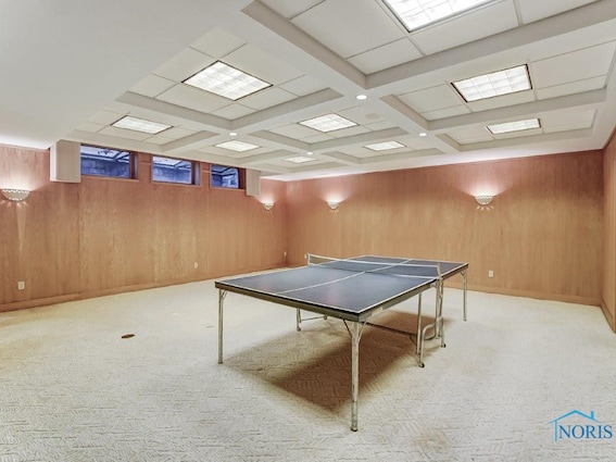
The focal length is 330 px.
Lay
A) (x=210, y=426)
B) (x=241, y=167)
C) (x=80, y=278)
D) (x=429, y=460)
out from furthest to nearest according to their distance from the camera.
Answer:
(x=241, y=167), (x=80, y=278), (x=210, y=426), (x=429, y=460)

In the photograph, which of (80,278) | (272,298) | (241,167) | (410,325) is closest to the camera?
(272,298)

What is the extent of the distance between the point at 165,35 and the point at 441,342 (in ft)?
12.3

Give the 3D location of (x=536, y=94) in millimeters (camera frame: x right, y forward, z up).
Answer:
(2414, 3342, 1446)

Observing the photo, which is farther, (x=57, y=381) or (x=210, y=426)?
(x=57, y=381)

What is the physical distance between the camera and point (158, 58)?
2.48 m

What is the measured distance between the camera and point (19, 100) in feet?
10.7

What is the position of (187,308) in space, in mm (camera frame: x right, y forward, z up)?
(-1911, 5279, -1229)

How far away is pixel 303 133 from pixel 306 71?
2.26 metres

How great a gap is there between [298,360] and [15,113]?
13.1ft

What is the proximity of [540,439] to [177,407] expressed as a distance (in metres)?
2.50

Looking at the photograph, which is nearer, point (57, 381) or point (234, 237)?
point (57, 381)

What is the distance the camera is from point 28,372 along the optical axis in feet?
10.1

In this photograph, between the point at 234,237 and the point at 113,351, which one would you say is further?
the point at 234,237

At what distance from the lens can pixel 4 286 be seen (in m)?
5.15

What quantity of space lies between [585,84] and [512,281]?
3.87m

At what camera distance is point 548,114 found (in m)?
3.75

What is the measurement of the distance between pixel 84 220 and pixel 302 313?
13.9 ft

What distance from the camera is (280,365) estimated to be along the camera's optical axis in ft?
10.3

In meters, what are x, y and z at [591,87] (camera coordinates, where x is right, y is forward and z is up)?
(2.82, 3.12, 1.42)

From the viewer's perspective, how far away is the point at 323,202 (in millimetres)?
8966

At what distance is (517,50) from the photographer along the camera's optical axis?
2309mm

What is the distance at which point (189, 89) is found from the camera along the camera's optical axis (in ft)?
11.4
